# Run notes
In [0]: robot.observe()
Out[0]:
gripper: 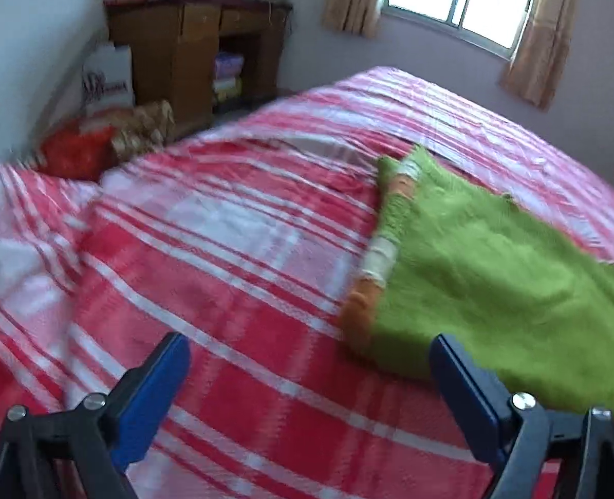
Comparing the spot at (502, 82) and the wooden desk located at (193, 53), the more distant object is the spot at (502, 82).
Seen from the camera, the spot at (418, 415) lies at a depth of 5.5 inches.
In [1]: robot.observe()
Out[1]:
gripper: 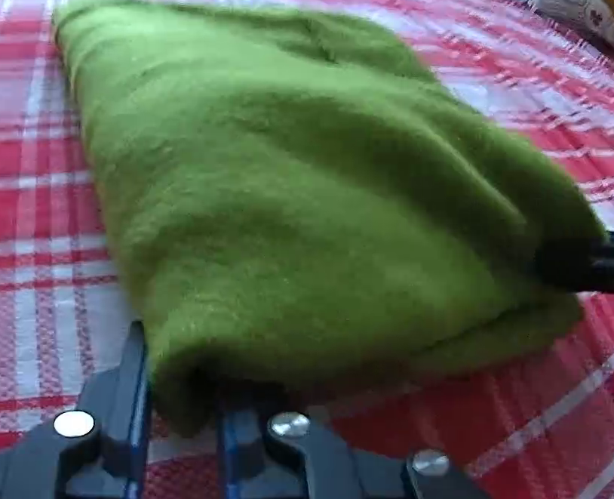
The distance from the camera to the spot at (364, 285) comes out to 4.9 inches.
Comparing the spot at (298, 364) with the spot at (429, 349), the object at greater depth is the spot at (429, 349).
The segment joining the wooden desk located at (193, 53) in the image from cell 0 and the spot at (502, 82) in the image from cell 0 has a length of 69.1 inches.
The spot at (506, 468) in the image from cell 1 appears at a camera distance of 5.6 inches.
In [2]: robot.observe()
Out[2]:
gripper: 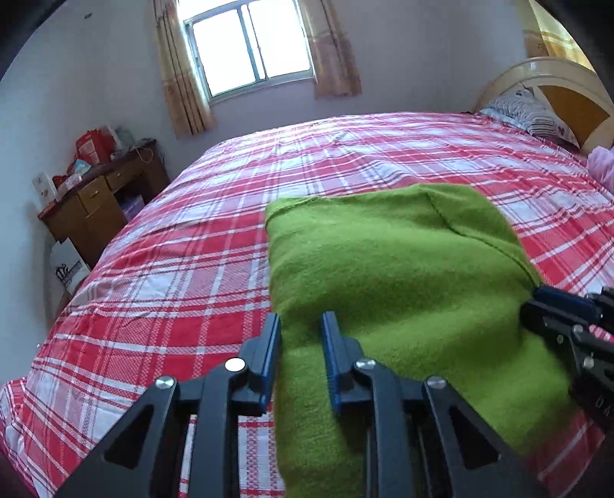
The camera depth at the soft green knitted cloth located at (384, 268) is 5.1 inches.
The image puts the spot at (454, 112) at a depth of 56.6 inches.
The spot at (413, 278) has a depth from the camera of 4.8 inches.
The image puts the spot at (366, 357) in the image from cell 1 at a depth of 4.7 inches.
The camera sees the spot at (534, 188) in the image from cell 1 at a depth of 6.9 inches.
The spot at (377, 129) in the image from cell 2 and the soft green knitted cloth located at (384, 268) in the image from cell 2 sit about 25.5 inches from each other.
